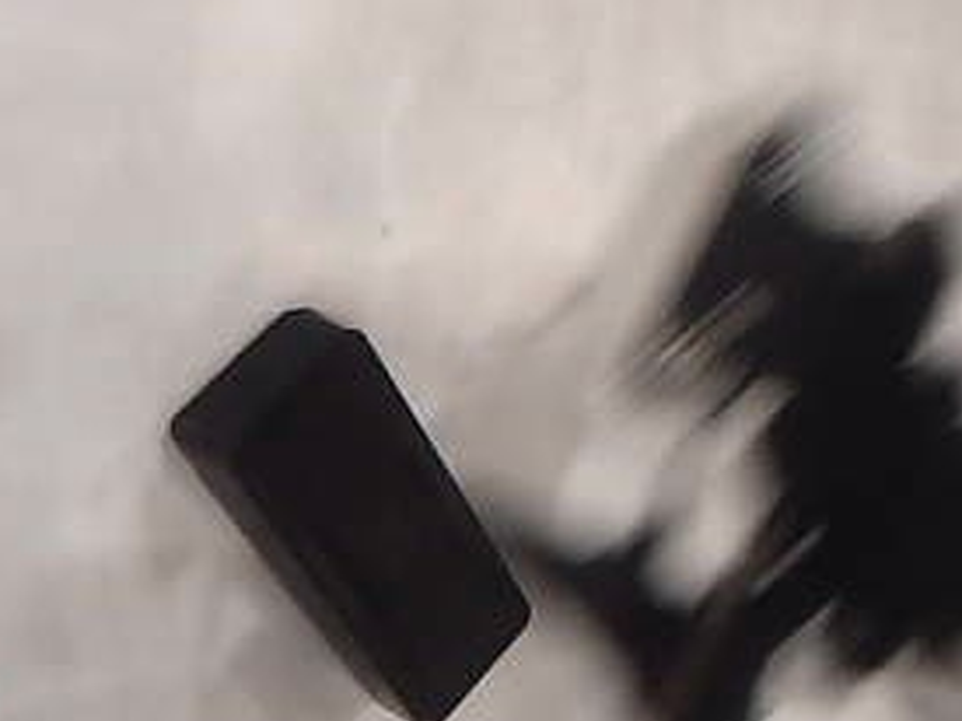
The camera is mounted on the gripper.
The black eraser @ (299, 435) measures fifty-five millimetres across.
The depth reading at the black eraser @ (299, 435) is four hundred thirteen millimetres.
